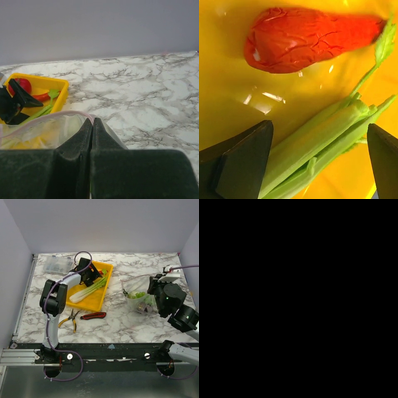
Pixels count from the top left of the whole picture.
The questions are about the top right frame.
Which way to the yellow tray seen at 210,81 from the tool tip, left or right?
Left
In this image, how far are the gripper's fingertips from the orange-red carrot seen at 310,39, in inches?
2.7 in
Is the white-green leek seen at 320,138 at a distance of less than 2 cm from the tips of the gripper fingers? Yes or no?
Yes
